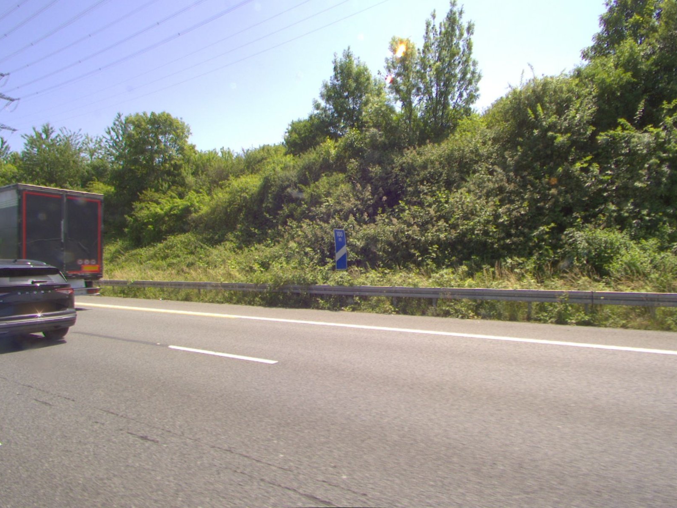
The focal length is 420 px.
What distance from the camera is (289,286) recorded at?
15456mm

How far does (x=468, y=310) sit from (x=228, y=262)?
1317 cm

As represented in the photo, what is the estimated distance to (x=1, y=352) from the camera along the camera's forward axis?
7.17m

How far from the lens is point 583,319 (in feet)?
33.3

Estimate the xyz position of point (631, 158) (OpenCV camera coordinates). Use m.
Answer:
(10.09, -3.16, 14.43)

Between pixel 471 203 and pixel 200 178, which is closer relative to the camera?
pixel 471 203

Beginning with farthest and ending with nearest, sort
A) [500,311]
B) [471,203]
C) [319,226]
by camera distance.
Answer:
[319,226]
[471,203]
[500,311]

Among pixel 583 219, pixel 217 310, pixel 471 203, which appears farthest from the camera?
pixel 471 203

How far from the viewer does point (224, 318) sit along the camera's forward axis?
11.8 m

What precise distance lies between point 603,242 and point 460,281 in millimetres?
4367

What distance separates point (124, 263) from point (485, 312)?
20883 mm

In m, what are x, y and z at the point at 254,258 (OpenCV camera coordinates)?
(-3.94, 0.18, 19.60)

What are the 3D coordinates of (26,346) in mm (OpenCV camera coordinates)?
(-5826, 1651, 7714)

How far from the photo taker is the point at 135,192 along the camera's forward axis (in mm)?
33807

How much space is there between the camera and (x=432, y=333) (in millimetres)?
9037

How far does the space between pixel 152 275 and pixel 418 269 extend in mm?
14638

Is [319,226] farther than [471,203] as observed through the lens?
Yes

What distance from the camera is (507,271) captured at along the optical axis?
486 inches

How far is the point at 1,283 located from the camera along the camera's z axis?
23.3 feet

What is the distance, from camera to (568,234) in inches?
523

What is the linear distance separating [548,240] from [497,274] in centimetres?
276

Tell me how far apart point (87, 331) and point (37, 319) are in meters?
2.09

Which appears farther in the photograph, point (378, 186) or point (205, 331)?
point (378, 186)
